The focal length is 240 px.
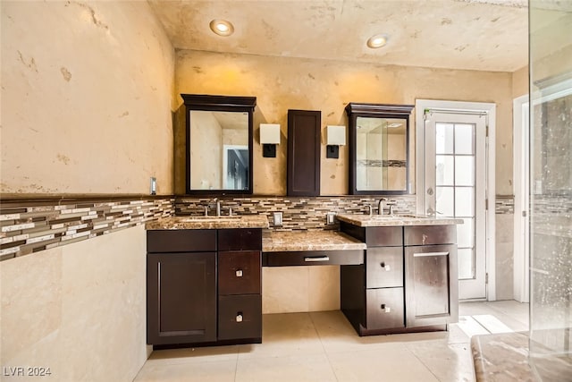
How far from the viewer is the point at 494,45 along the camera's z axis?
2.18m

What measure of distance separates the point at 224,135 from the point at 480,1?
7.15 feet

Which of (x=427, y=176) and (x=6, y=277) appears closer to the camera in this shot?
(x=6, y=277)

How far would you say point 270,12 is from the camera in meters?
1.76

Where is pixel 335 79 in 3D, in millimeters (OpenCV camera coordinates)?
(503, -1132, 2395)

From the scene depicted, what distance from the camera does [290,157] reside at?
7.48ft

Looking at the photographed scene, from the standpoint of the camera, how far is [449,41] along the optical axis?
2121 mm

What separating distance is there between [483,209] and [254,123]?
2.62m

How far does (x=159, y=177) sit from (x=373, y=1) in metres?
2.03

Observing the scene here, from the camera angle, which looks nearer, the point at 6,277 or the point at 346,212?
the point at 6,277

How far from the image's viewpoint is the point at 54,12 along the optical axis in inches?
35.2

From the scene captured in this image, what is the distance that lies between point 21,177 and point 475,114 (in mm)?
3514

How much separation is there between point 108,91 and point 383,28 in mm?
2033

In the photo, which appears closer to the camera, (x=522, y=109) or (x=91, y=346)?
(x=91, y=346)

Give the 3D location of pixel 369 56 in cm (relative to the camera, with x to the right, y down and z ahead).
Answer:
(83, -133, 234)

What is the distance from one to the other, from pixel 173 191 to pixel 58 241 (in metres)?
1.31

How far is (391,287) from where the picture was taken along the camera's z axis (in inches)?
73.6

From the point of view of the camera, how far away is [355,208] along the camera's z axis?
94.7 inches

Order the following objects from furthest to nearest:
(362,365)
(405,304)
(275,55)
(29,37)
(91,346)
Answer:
(275,55) > (405,304) > (362,365) > (91,346) > (29,37)

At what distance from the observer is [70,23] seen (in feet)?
3.18

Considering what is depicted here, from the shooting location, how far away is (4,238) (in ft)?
2.31

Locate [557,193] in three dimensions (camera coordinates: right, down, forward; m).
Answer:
(0.78, 0.01, 0.68)

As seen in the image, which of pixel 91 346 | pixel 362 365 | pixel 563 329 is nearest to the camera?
pixel 563 329
